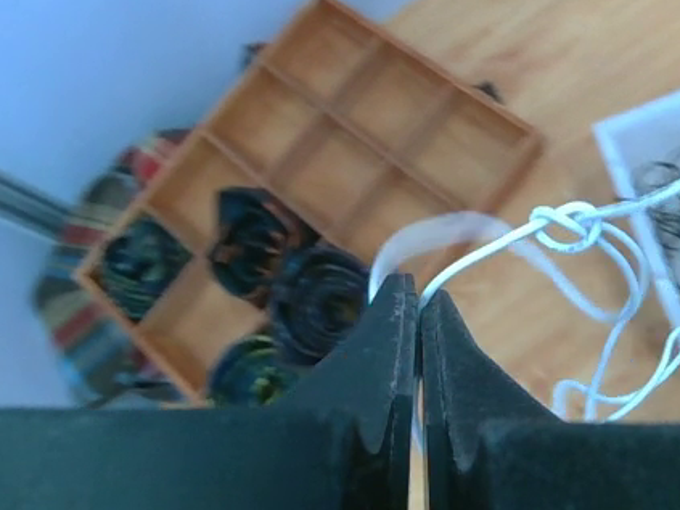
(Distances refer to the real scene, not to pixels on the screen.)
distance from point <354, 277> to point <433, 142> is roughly fifteen centimetres
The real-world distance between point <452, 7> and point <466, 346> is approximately sixty-four centimetres.
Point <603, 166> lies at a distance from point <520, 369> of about eighteen centimetres.
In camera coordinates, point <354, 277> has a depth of fifty-six centimetres.
